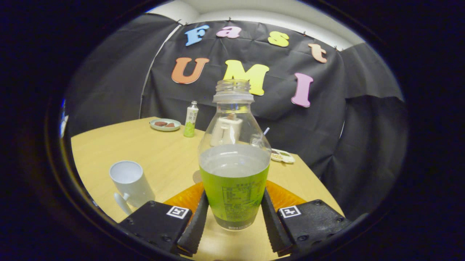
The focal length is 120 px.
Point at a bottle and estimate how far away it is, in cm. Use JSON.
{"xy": [234, 149], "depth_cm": 8.6}
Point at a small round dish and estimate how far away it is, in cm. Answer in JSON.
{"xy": [165, 129], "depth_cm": 58.4}
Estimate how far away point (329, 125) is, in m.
0.67
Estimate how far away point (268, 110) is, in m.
0.75
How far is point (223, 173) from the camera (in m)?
0.08
